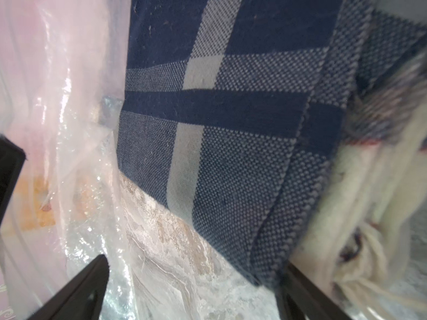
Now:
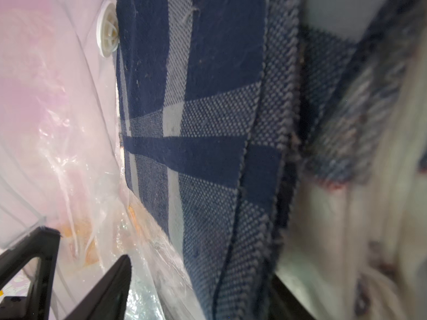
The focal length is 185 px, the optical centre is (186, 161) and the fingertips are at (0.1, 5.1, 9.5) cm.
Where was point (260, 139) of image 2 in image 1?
[323, 97]
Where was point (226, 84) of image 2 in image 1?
[284, 44]
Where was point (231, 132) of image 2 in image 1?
[289, 88]
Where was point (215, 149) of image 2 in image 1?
[266, 102]
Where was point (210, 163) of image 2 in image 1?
[258, 115]
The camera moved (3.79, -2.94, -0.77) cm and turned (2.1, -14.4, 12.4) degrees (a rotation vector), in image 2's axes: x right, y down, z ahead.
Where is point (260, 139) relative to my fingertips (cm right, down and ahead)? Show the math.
Same point in image 1: (323, 97)
Lens distortion: small
Without the rotation = (323, 97) rotated by (-2.1, 14.4, -12.4) degrees = (387, 49)
Shift in x = 387 - 260 = 127 px
Pixels from centre = 387 - 186 = 201 px
Depth = (focal length * move right - pixels from centre * move ahead) / shift = (185 * 3.79 - 201 * (-0.77)) / 127 = (701.15 - (-154.77)) / 127 = 855.92 / 127 = 6.7 cm
Right of the camera = (x - centre x) * depth / focal length = (260 - 186) * 6.7 / 185 = 2.7 cm
Down from the camera = (y - centre y) * depth / focal length = (139 - 161) * 6.7 / 185 = -0.8 cm
Offset = (right, down, depth) - fingertips = (2.7, -0.8, 6.7) - (0.1, 5.1, 9.5) = (2.6, -5.9, -2.8) cm
Between the fingers? no
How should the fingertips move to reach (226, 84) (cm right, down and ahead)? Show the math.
Same point in image 1: (284, 44)
Lens distortion: small
Without the rotation = (284, 44) rotated by (-2.1, 14.4, -12.4) degrees = (316, 9)
Shift in x = 316 - 226 = 90 px
Pixels from centre = 316 - 186 = 130 px
Depth = (focal length * move right - pixels from centre * move ahead) / shift = (185 * 3.79 - 130 * (-0.77)) / 90 = (701.15 - (-100.1)) / 90 = 801.25 / 90 = 8.9 cm
Right of the camera ≈ 1.9 cm
Down from the camera ≈ -3.5 cm
Offset = (right, down, depth) - fingertips = (1.9, -3.5, 8.9) - (0.1, 5.1, 9.5) = (1.8, -8.6, -0.6) cm
Between the fingers? no
